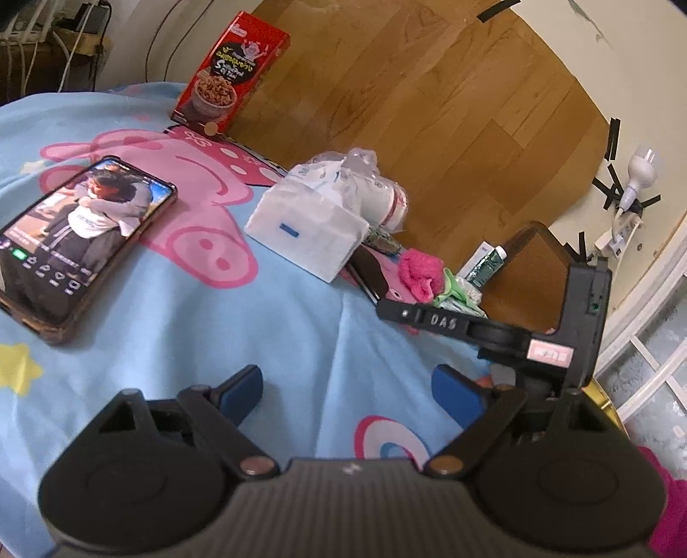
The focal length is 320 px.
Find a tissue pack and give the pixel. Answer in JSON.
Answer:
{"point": [308, 232]}
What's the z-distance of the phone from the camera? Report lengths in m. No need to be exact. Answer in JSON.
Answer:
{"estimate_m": 0.12}
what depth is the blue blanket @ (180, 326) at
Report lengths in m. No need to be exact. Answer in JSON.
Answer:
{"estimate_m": 0.14}
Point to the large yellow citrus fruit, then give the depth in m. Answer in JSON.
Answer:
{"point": null, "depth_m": null}
